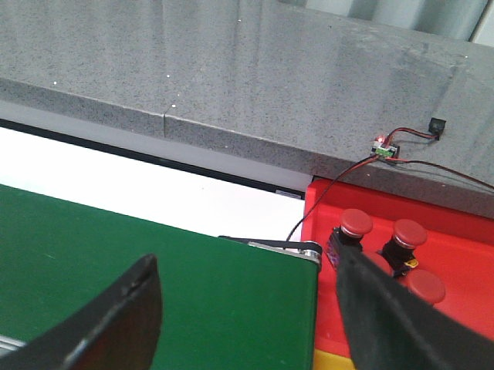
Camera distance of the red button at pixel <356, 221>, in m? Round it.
~0.43 metres

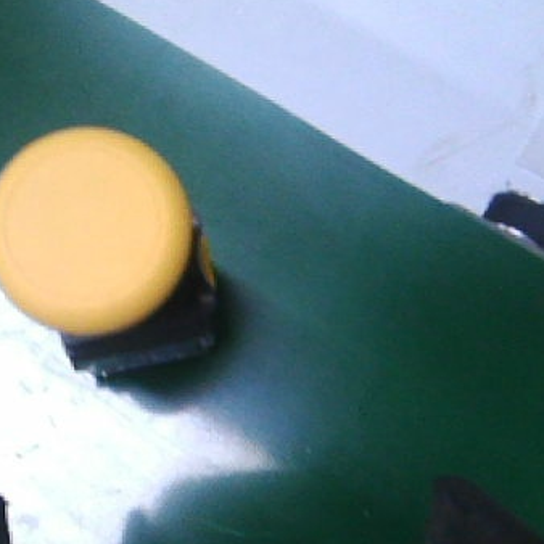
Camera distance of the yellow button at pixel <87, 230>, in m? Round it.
~0.14 metres

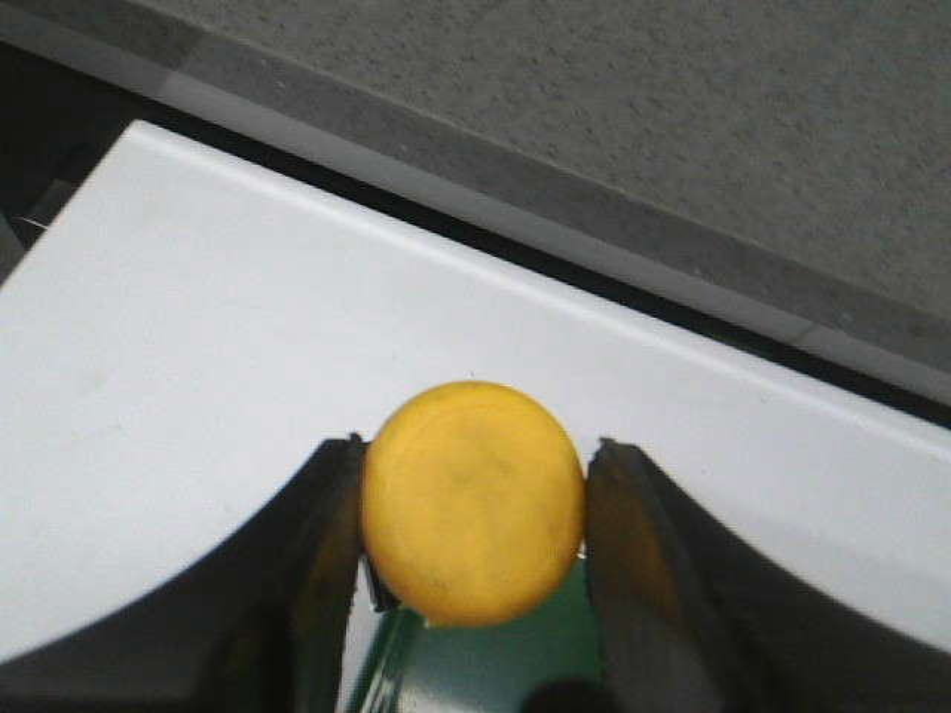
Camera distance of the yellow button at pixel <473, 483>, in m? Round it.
~0.12 metres

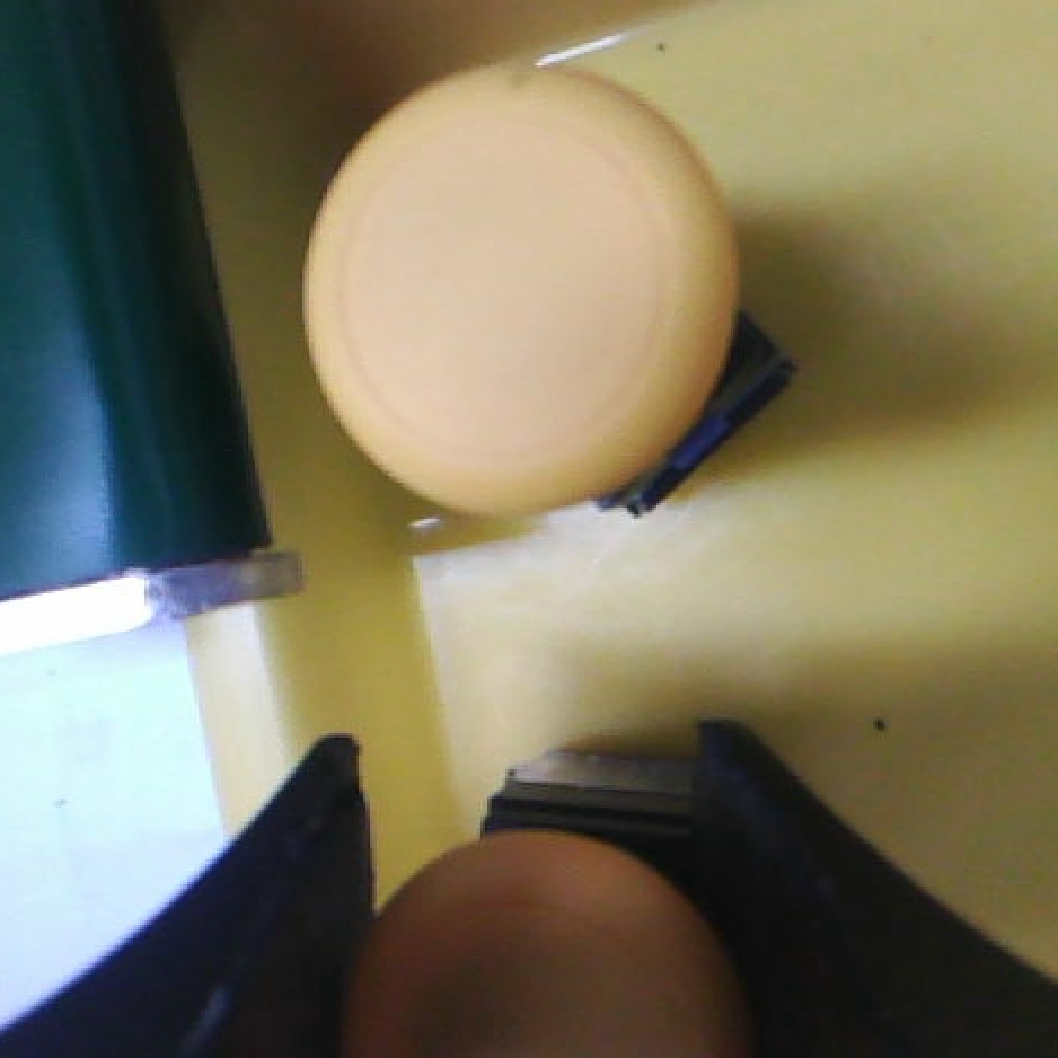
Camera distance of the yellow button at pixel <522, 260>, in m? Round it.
~0.09 metres

